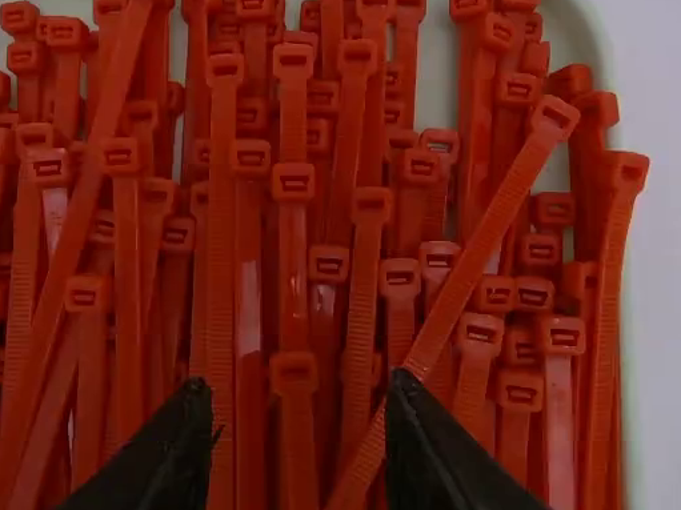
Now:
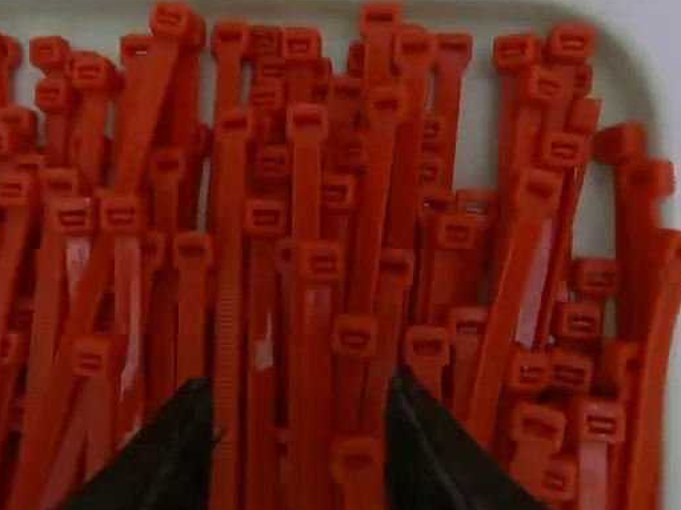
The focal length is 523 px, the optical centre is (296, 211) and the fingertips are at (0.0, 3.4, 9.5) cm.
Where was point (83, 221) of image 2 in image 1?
[60, 171]
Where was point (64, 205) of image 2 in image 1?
[40, 156]
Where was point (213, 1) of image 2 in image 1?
out of view
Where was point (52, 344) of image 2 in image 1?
[32, 294]
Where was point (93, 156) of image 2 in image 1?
[67, 115]
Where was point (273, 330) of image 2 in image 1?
[259, 267]
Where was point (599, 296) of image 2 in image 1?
[556, 226]
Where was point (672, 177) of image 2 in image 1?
[616, 107]
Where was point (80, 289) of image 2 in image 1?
[60, 239]
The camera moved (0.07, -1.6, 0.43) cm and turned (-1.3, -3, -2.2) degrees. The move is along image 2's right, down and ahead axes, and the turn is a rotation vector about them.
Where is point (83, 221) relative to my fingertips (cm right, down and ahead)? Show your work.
Match in image 1: (60, 171)
Lens distortion: small
With the camera's turn undone = (60, 171) rotated by (1.3, 3, 2.2) degrees = (94, 152)
Shift in y = 152 - 221 = -69 px
Pixels from centre = 152 - 211 = -59 px
Depth = (focal length * move down - pixels from centre * move ahead) / shift = (523 * (-1.6) - (-59) * 0.43) / (-69) = (-836.8 - (-25.37)) / (-69) = -811.43 / (-69) = 11.8 cm
Right of the camera = (x - centre x) * depth / focal length = (83 - 296) * 11.8 / 523 = -4.8 cm
Down from the camera = (y - centre y) * depth / focal length = (221 - 211) * 11.8 / 523 = 0.2 cm
Offset = (right, down, depth) - fingertips = (-4.8, 0.2, 11.8) - (0.0, 3.4, 9.5) = (-4.8, -3.2, 2.3) cm
Between the fingers? no
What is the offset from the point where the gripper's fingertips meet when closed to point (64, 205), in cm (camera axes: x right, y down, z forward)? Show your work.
Match in image 1: (40, 156)
Lens distortion: small
With the camera's turn undone = (40, 156) rotated by (1.3, 3, 2.2) degrees = (75, 136)
Shift in y = 136 - 205 = -69 px
Pixels from centre = 136 - 211 = -75 px
Depth = (focal length * move down - pixels from centre * move ahead) / shift = (523 * (-1.6) - (-75) * 0.43) / (-69) = (-836.8 - (-32.25)) / (-69) = -804.55 / (-69) = 11.7 cm
Right of the camera = (x - centre x) * depth / focal length = (64 - 296) * 11.7 / 523 = -5.2 cm
Down from the camera = (y - centre y) * depth / focal length = (205 - 211) * 11.7 / 523 = -0.1 cm
Offset = (right, down, depth) - fingertips = (-5.2, -0.1, 11.7) - (0.0, 3.4, 9.5) = (-5.2, -3.5, 2.2) cm
Between the fingers? no
